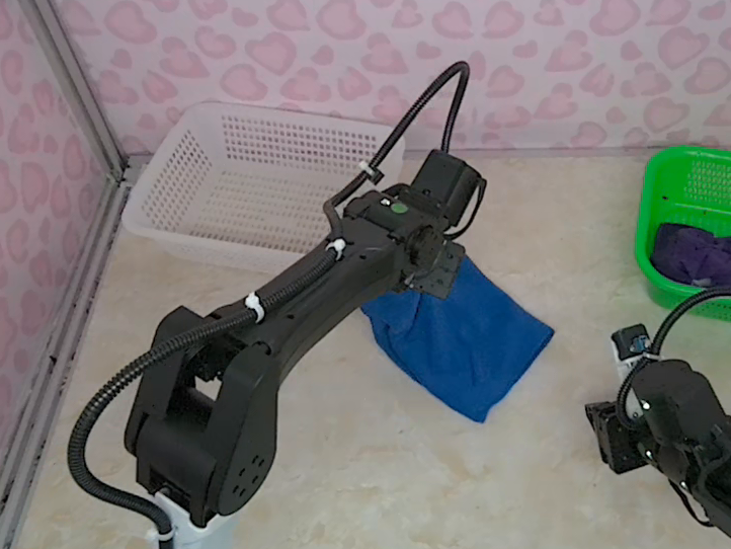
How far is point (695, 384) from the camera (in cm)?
67.3
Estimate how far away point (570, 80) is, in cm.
116.3
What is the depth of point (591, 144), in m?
1.258
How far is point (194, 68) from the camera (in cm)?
113.6
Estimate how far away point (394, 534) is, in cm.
85.7
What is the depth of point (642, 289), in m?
1.057
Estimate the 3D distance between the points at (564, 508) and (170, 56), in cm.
82.4
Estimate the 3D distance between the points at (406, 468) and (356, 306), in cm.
36.2
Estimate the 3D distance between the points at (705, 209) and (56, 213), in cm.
96.7
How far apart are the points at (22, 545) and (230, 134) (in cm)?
61.5
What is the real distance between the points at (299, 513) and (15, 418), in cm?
42.2
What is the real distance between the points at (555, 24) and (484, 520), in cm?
67.1
